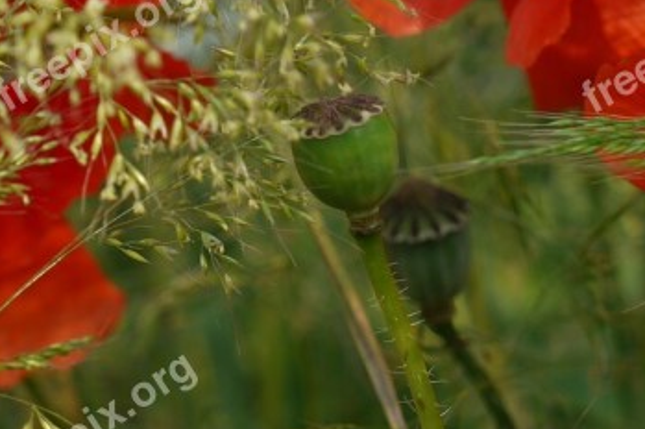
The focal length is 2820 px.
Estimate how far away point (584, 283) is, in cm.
37.0
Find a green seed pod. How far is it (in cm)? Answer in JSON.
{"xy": [427, 245], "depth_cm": 33.1}
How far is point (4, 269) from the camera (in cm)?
33.9
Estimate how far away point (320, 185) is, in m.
0.288
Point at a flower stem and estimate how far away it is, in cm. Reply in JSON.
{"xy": [407, 357], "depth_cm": 28.7}
